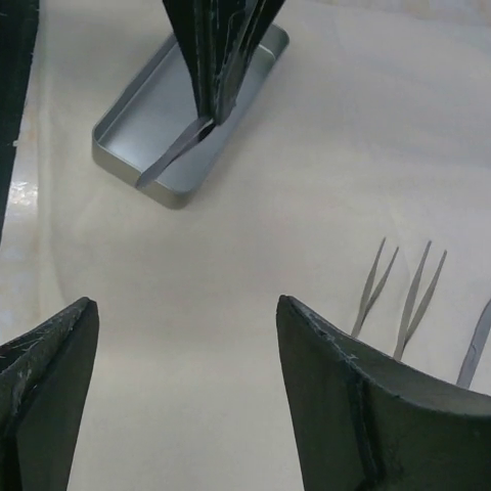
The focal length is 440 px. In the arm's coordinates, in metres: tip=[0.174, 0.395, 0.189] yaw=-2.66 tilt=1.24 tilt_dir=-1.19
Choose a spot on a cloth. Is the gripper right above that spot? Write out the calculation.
Cloth: at (413, 138)
Where the gripper would land: (121, 361)
Error right in the picture ≈ 0.271 m
Error up in the picture ≈ 0.219 m
Picture right, in the arm's axes = (cos(yaw), sin(yaw)) = (cos(-2.66), sin(-2.66)) = (-0.886, -0.463)
Picture up, in the arm's axes = (-sin(yaw), cos(yaw)) = (0.463, -0.886)
Move = error right × picture right + error up × picture up = 0.271 × (-0.886, -0.463) + 0.219 × (0.463, -0.886) = (-0.139, -0.320) m
New position = tip + move = (0.174, 0.395) + (-0.139, -0.320) = (0.035, 0.075) m
Length of the move = √((-0.139)² + (-0.320)²) = 0.349 m
Lined up (within 0.02 m)? 0.349 ≥ 0.02, so no
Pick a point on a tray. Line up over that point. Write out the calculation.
Tray: at (151, 113)
Where the gripper would land: (121, 361)
Error right in the picture ≈ 0.013 m
Error up in the picture ≈ 0.202 m
Picture right, in the arm's axes = (cos(yaw), sin(yaw)) = (cos(-2.66), sin(-2.66)) = (-0.886, -0.463)
Picture up, in the arm's axes = (-sin(yaw), cos(yaw)) = (0.463, -0.886)
Move = error right × picture right + error up × picture up = 0.013 × (-0.886, -0.463) + 0.202 × (0.463, -0.886) = (0.082, -0.185) m
New position = tip + move = (0.174, 0.395) + (0.082, -0.185) = (0.256, 0.210) m
Length of the move = √(0.082² + (-0.185)²) = 0.202 m
Lined up to begin with (within 0.02 m)? 0.202 ≥ 0.02, so no
